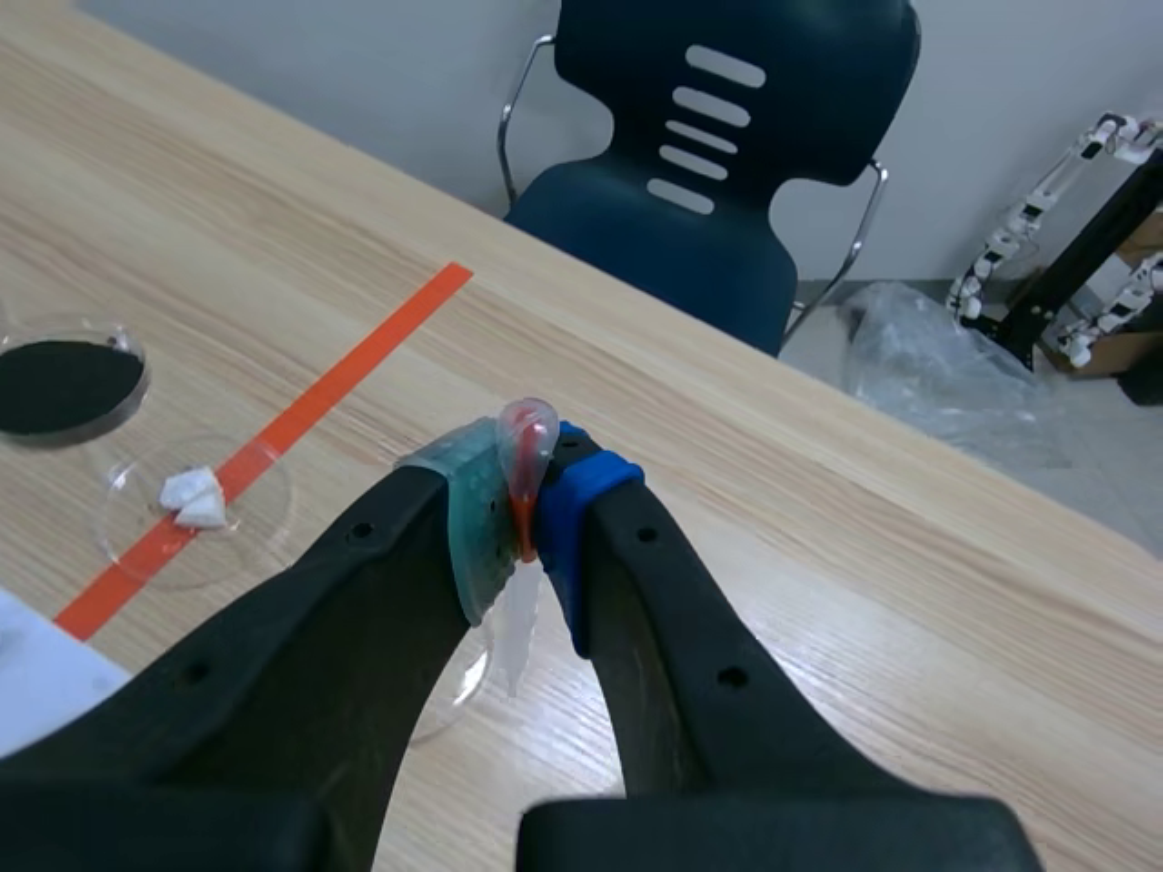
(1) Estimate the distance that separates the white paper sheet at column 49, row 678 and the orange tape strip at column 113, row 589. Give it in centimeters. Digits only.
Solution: 4.4
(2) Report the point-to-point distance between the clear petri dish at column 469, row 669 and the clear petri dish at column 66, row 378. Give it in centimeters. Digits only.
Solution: 27.9
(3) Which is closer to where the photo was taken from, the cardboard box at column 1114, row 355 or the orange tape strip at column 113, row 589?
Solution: orange tape strip
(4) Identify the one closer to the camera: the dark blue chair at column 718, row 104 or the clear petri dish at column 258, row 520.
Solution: clear petri dish
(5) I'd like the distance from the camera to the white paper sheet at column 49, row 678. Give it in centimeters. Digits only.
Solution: 30.9
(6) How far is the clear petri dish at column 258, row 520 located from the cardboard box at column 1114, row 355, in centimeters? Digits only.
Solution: 189.4
